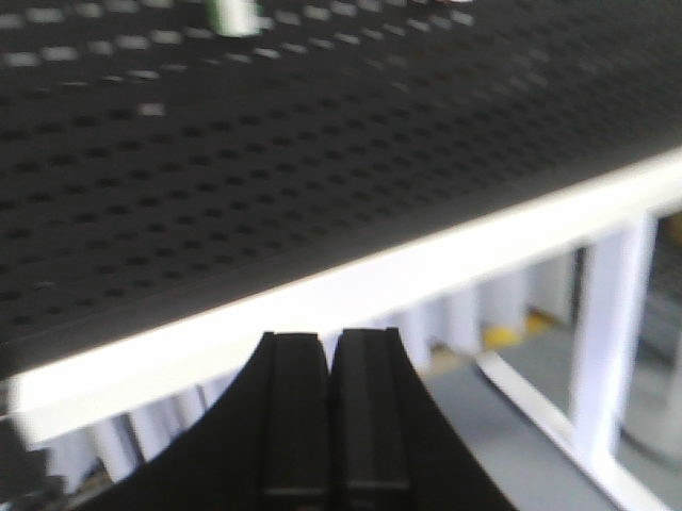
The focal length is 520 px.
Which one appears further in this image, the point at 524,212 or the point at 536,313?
the point at 536,313

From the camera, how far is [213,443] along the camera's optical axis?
0.247 feet

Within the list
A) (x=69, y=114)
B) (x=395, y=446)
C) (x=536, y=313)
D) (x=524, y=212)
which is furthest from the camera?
(x=536, y=313)

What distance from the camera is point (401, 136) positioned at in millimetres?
334

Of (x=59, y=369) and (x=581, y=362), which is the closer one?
(x=59, y=369)

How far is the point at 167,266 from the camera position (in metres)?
0.305

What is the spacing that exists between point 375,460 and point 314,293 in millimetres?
271

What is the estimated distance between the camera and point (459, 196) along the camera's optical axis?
37.6 cm

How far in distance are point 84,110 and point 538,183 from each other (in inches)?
12.41

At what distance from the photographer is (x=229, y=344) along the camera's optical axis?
0.317 meters

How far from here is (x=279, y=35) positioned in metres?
0.278

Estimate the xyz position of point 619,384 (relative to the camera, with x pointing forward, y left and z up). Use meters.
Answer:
(1.020, -0.557, -0.292)

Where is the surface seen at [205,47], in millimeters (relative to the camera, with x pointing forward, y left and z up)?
(265, 62, 93)

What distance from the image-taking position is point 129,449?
1.139m

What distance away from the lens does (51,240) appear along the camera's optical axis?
273 mm

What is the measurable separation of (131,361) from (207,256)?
7.3 cm

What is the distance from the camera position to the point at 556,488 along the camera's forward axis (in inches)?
44.42

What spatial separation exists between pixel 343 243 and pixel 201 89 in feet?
0.441

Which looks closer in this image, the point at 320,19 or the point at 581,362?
the point at 320,19

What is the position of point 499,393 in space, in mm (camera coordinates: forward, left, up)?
(1375, -440, -417)

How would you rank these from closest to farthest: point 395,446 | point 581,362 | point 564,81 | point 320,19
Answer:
point 395,446 < point 320,19 < point 564,81 < point 581,362

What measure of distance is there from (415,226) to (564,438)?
1.069 metres

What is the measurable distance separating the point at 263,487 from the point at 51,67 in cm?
23.6
